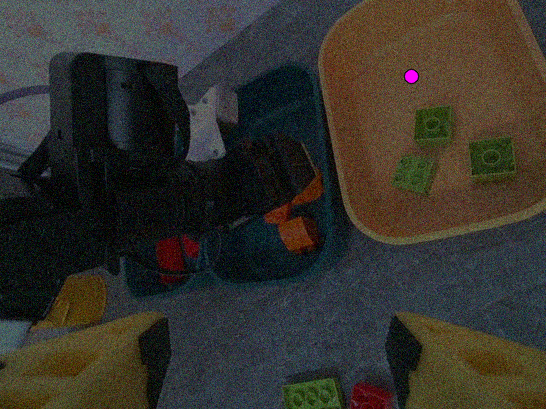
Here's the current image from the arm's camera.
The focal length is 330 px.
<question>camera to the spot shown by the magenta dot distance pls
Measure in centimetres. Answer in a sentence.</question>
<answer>From where the picture was taken, the spot shown by the magenta dot is about 34.7 centimetres away.</answer>
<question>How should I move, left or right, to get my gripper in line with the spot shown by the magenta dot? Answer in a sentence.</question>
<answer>From the hand's current position, the spot shown by the magenta dot is to the right.</answer>
